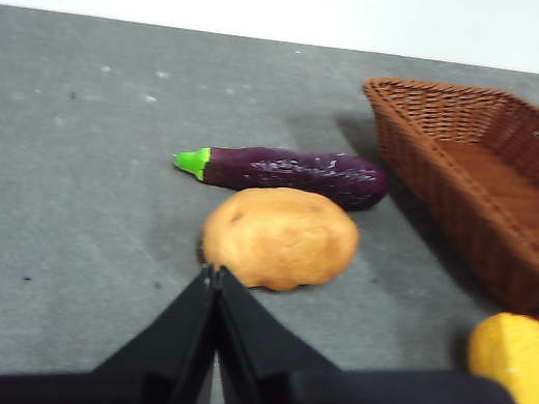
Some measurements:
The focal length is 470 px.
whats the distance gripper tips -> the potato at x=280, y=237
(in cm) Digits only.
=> 13.7
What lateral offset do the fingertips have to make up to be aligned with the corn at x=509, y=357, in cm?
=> right by 14.6
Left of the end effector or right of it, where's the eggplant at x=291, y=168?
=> right
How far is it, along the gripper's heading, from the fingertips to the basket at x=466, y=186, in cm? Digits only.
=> 18.5
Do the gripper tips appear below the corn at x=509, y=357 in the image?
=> no
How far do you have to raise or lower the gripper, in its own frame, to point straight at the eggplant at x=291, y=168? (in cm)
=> down by 4.2
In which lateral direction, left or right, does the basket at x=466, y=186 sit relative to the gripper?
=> right
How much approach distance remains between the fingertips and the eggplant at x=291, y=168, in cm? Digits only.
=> 23.1
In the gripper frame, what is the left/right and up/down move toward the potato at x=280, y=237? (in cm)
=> right by 3.7, down by 4.8
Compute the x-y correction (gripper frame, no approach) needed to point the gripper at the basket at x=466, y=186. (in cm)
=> right by 17.0, down by 4.1
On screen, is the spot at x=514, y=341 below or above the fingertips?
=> below
